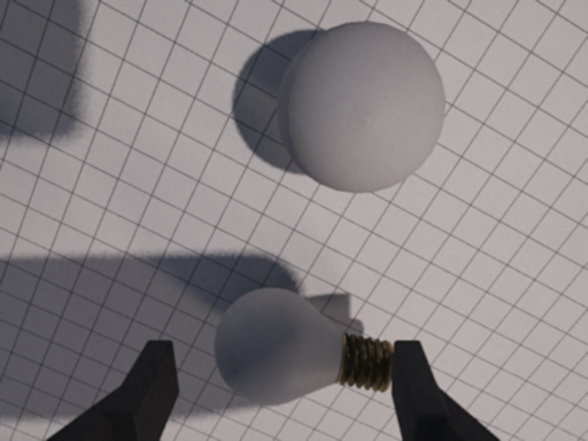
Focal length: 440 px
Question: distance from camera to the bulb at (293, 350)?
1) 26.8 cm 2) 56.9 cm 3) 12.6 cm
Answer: 3)

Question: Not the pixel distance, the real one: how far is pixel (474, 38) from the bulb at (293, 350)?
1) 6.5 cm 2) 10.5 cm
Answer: 2)

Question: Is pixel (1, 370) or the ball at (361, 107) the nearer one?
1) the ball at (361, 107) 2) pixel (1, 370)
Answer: 1)

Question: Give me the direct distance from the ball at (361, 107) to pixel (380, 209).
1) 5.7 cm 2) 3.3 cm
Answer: 1)

